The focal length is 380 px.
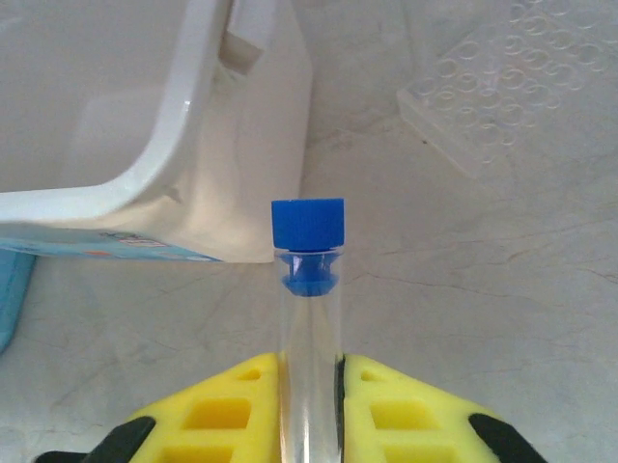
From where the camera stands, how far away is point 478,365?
0.226 metres

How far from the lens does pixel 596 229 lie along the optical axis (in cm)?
22.8

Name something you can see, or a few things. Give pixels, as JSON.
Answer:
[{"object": "thin clear test tube", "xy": [309, 319]}, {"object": "clear dimpled plate", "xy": [512, 92]}]

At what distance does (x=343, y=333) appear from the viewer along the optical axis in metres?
0.259

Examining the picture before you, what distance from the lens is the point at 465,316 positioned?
9.33 inches

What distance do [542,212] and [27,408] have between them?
43.7 centimetres

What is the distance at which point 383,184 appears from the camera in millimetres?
283

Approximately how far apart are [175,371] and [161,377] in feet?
0.042

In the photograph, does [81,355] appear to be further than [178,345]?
Yes

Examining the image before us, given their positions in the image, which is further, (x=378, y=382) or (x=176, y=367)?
(x=176, y=367)

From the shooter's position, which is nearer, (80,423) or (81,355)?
(80,423)

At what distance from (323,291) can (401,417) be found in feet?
0.093

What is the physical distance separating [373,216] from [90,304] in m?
0.265

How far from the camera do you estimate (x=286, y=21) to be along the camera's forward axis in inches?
10.25

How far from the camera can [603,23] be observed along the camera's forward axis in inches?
10.45

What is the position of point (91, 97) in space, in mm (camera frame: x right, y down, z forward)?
(-237, -150, 419)

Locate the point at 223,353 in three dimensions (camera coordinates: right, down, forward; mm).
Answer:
(-61, 91, 284)

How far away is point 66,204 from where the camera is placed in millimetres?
134
